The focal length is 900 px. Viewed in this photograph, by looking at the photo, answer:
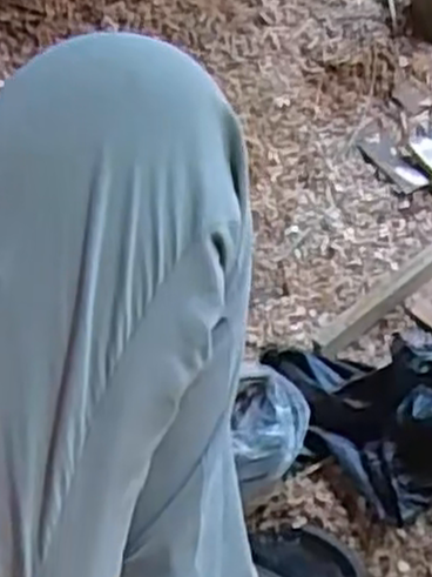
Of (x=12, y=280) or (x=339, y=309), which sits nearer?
(x=12, y=280)

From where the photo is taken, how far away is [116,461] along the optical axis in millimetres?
430

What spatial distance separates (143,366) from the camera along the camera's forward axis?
16.62 inches

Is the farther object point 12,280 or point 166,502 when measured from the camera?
point 166,502

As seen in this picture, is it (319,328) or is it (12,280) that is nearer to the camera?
(12,280)

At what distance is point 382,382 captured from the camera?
0.772 metres

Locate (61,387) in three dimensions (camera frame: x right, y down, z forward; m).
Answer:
(-0.065, 0.041, 0.397)

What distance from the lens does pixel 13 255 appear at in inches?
15.96

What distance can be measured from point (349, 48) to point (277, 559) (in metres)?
0.628

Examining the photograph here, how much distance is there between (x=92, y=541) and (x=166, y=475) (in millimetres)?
85

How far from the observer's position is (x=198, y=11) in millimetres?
1081

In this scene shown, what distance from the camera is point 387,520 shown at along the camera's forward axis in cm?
72.4

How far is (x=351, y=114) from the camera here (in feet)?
3.432

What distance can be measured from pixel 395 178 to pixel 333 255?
12.1 centimetres

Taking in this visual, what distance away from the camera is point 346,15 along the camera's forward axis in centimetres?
110.0

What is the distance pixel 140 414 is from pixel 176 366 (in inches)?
1.07

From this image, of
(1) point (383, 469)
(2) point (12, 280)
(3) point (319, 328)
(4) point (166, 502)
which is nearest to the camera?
(2) point (12, 280)

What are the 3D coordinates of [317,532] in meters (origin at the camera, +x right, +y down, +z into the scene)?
(0.082, 0.195, 0.742)

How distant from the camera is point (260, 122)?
104.6cm

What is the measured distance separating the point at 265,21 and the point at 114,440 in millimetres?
793

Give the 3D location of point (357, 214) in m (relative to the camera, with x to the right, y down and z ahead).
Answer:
(0.153, -0.080, 0.966)

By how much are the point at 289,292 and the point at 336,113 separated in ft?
0.848

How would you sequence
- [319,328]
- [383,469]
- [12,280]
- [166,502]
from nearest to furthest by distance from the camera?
[12,280] → [166,502] → [383,469] → [319,328]
